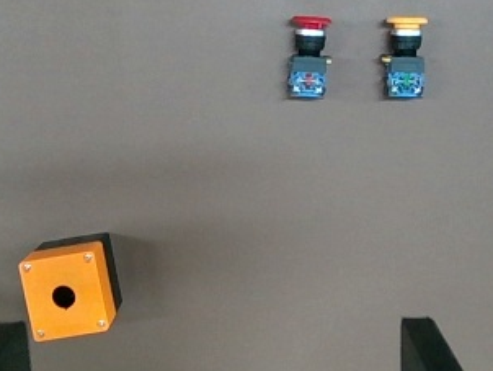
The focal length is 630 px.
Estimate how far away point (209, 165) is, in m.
0.634
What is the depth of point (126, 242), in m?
0.640
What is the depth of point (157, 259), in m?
0.642
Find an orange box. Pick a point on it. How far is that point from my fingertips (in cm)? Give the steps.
Where the fingertips would meet: pixel (215, 330), depth ≈ 16.4 cm
Orange box: pixel (69, 281), depth ≈ 58.0 cm
Ahead = object depth - fingertip depth = 58.0 - 16.4 = 41.6 cm
Right of the fingertips ≈ -16.2 cm
Down from the fingertips ≈ 10.7 cm
Total distance = sqrt(ahead^2 + right^2 + down^2) = sqrt(41.6^2 + (-16.2)^2 + 10.7^2) = 45.9 cm
